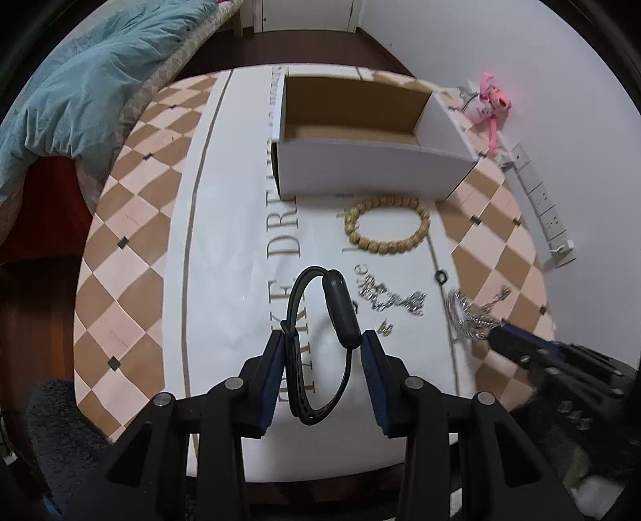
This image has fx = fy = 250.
Query: What's the range from the camera to the open white cardboard box at (360, 168)?
Result: Relative to the camera, the open white cardboard box at (360, 168) sits at a depth of 19.1 cm.
Query: Tell me if the white table runner at (224, 249) is beyond 40 cm from the camera. Write 1 for yes and 0 for no.
Result: 0
Query: Guess how far the pink plush toy at (492, 102) is from the lens.
Result: The depth of the pink plush toy at (492, 102) is 54.4 cm.
Query: For this image, determine the depth of the surface at (393, 477).
Result: The image puts the surface at (393, 477) at a depth of 15.0 cm.
Query: How far away from the viewer does the surface at (285, 167) sit?
Result: Measured from the camera, the surface at (285, 167) is 18.3 cm away.
Query: Find which of the surface at (354, 198) and the surface at (434, 405) lies farther from the camera.
Result: Between the surface at (354, 198) and the surface at (434, 405), the more distant from the lens is the surface at (354, 198).
